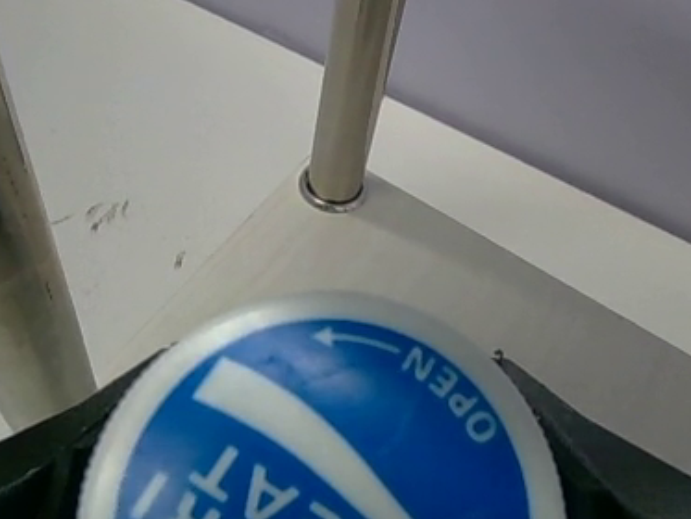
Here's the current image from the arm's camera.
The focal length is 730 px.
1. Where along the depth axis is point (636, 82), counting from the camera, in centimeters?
37.4 cm
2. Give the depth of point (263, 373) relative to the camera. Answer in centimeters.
8.3 cm
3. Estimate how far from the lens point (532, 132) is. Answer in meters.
0.430 m
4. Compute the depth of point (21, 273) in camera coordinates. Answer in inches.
5.7 in
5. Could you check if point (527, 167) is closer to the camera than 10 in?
no
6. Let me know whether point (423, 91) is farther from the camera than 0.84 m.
no
